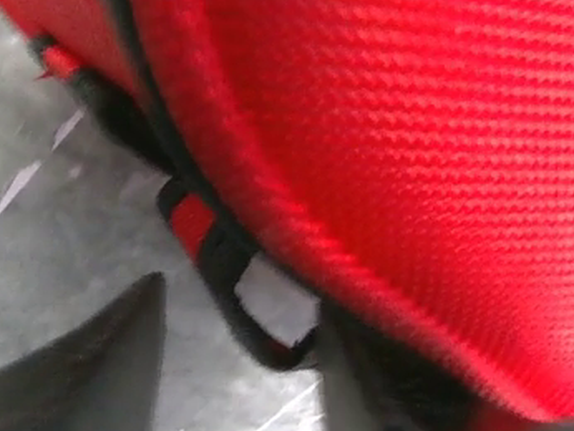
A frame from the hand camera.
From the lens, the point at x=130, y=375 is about 10.6cm away.
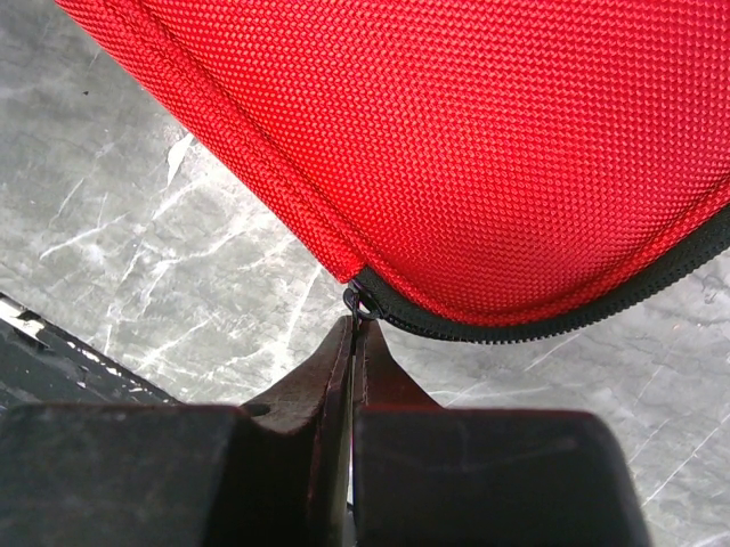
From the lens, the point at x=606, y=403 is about 21.7cm away.
